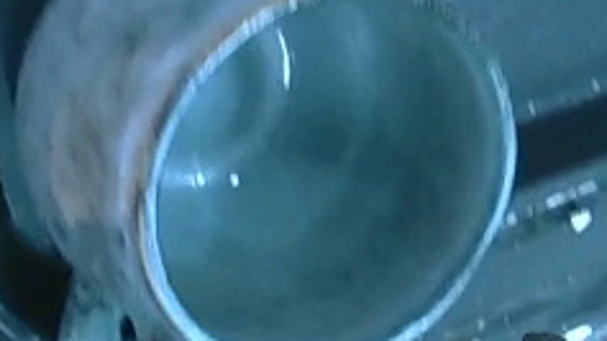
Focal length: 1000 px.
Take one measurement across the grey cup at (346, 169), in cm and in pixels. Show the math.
Real span ≈ 9.5 cm
Edges: (40, 206), (513, 150)
Span in pixels = √((513 - 40)² + (206 - 150)²) = 476 px
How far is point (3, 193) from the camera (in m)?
0.246
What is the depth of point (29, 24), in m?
0.237
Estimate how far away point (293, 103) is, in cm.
25.6
